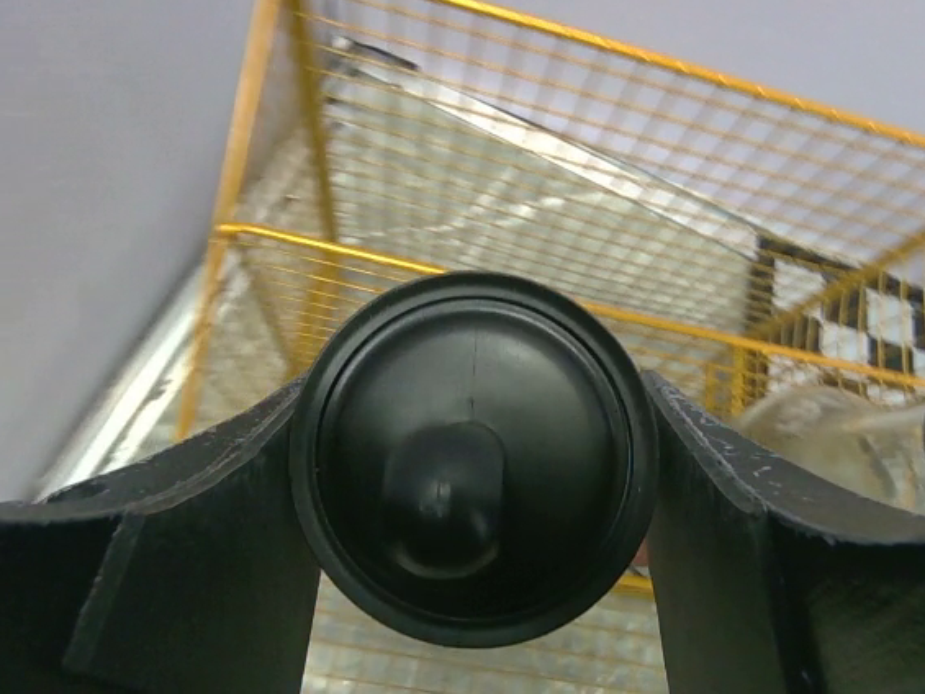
Is the breadth of the black round bottle cap near column 473, row 455 smaller than 100 millimeters?

Yes

Depth estimate for the black round bottle cap near column 473, row 455, please. Reply in plain English.

100 millimeters from the camera.

